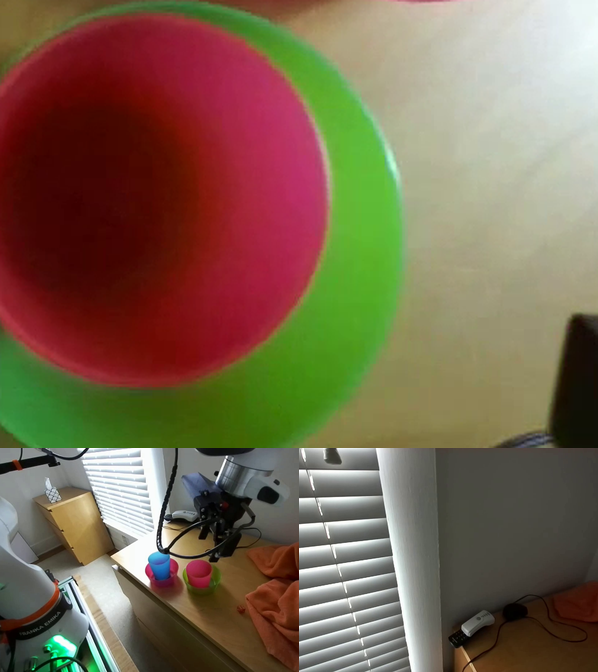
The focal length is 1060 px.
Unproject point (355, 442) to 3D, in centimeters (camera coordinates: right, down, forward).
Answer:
(1.6, 6.6, 32.9)

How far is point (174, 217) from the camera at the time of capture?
28.1cm

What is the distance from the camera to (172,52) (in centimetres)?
25.1

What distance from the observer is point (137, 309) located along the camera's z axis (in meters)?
0.275

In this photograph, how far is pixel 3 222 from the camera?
275 millimetres

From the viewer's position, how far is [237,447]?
249mm

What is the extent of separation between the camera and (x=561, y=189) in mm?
348

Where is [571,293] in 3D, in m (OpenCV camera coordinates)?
(0.081, 0.021, 0.351)

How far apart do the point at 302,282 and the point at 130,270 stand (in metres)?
0.057

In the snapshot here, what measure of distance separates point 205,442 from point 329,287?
48 millimetres

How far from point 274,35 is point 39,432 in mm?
111

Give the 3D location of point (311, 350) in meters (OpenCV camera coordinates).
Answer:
(0.002, 0.030, 0.259)

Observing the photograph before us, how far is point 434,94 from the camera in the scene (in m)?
0.332

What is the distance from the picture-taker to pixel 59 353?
0.760 feet

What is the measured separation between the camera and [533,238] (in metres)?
0.346
